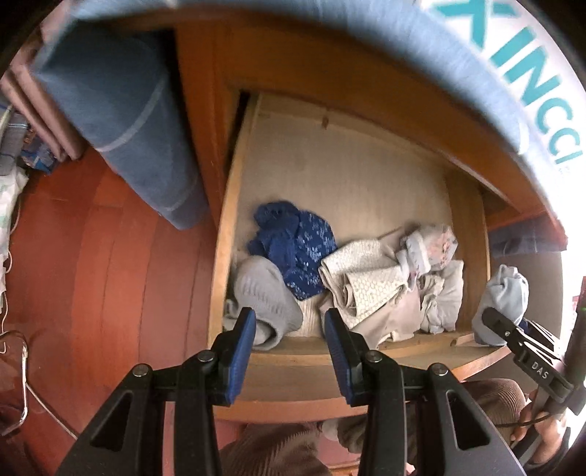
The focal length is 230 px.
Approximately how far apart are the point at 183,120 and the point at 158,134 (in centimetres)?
3.7

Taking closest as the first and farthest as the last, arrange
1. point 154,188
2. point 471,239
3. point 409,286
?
point 154,188
point 409,286
point 471,239

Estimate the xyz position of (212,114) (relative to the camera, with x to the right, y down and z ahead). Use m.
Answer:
(-0.057, -0.102, 0.137)

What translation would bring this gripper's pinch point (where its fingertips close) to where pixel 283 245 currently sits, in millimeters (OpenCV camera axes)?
(-5, -41, 78)

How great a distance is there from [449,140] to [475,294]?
0.258 meters

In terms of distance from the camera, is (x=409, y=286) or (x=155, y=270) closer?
(x=409, y=286)

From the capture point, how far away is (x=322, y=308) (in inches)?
8.95

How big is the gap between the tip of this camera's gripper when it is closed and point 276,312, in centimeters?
3.4

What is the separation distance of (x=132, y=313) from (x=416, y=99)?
588mm

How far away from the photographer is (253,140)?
0.825ft

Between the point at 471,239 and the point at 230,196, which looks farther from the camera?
the point at 471,239

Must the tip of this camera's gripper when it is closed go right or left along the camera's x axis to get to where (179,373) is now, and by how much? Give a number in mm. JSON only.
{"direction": "left", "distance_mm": 38}

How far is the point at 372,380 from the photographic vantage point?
6.7 cm

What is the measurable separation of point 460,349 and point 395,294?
0.115 m

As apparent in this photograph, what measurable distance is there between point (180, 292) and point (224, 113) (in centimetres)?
40.7

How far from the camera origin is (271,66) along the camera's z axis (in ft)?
0.312

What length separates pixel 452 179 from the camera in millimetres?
316

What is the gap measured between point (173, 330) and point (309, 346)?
373 millimetres

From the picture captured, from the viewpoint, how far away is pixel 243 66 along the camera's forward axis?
0.313 feet

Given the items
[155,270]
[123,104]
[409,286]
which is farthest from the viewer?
[155,270]

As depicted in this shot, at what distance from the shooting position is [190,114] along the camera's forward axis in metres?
0.134

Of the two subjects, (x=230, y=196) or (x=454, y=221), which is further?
(x=454, y=221)

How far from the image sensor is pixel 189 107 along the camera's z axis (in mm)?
126

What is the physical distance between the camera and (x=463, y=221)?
0.294m

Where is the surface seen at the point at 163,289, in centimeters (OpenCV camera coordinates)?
(-27.8, 8.4, 43.9)

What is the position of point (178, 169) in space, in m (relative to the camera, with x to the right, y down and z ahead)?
(-0.097, -0.071, 0.170)

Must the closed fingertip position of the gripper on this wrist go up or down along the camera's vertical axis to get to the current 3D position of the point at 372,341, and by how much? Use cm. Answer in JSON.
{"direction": "down", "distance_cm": 4.8}
